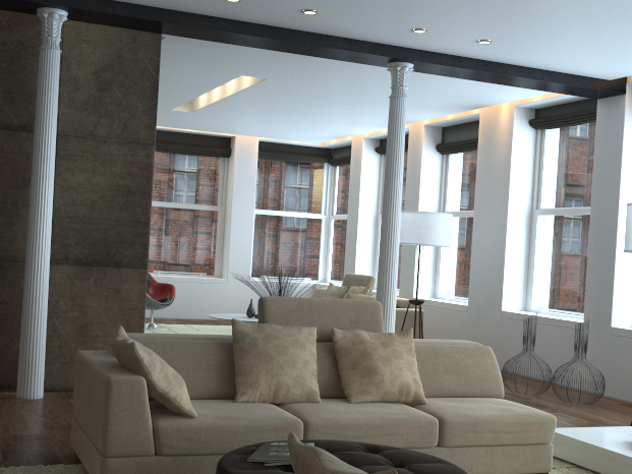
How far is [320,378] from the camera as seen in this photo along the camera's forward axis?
202 inches

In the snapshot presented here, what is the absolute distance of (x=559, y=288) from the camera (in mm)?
9868

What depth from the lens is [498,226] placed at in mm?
10424

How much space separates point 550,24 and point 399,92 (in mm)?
1549

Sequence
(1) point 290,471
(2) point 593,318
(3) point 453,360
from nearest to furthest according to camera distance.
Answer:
(1) point 290,471 → (3) point 453,360 → (2) point 593,318

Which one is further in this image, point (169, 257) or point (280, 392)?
point (169, 257)

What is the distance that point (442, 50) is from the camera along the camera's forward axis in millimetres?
7735

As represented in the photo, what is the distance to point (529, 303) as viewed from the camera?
1032 centimetres

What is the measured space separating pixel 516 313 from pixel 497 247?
85 centimetres

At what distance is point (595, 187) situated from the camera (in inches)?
352

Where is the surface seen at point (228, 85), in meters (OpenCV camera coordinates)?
(-1.04, -1.80, 10.78)

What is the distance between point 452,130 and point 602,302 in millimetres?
4001

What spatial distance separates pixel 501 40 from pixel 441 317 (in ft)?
16.1

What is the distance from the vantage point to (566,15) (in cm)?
645

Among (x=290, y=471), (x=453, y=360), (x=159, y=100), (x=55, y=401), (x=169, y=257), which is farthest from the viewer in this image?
(x=169, y=257)

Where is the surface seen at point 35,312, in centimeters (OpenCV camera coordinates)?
(-208, 56, 665)

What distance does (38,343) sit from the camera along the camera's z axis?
6.66 metres

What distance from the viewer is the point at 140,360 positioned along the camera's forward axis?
423 centimetres

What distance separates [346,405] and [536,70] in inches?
177

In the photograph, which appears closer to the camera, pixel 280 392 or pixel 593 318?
pixel 280 392

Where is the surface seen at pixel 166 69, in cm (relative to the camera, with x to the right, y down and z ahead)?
(-154, -172, 933)

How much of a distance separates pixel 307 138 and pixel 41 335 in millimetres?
8288

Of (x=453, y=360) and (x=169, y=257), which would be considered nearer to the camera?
(x=453, y=360)
